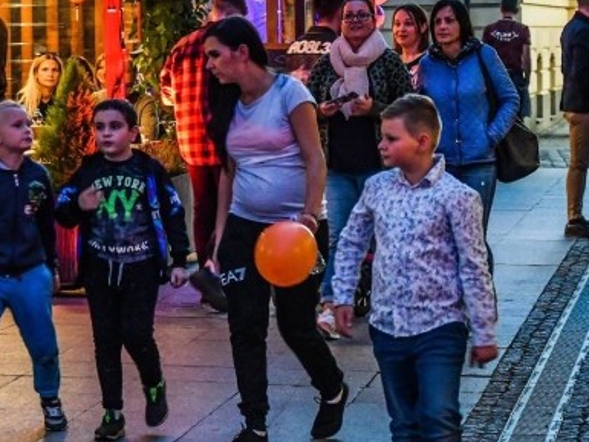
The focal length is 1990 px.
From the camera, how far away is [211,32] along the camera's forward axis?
25.5ft

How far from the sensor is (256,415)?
7.87m

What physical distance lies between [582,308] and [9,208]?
4.56 metres

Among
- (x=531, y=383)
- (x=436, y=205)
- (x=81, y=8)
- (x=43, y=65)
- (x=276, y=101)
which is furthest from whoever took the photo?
(x=81, y=8)

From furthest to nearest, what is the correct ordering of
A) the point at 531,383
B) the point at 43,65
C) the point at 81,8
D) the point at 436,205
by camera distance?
the point at 81,8 > the point at 43,65 > the point at 531,383 > the point at 436,205

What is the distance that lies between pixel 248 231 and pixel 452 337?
1573 mm

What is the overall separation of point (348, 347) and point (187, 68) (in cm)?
176

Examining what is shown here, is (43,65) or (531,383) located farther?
(43,65)

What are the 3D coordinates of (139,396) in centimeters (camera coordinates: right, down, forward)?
(-71, 81, 913)

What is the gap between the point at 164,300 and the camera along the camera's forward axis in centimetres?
1208

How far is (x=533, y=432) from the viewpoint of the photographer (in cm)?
832

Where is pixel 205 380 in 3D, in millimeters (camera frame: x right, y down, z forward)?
(-421, 755, 9465)

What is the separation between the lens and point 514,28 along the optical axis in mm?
20418

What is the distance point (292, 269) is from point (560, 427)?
174cm

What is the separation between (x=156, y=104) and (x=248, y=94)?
19.2 feet

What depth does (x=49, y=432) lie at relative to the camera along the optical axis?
27.3 feet

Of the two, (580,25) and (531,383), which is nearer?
(531,383)

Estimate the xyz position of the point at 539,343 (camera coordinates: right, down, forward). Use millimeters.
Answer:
(1272, 637, 10491)

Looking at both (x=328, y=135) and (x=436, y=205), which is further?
(x=328, y=135)

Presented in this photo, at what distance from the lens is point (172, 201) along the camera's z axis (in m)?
8.14

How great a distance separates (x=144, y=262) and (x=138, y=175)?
358 mm

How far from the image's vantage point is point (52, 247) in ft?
27.6

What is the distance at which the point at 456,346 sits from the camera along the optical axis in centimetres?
650
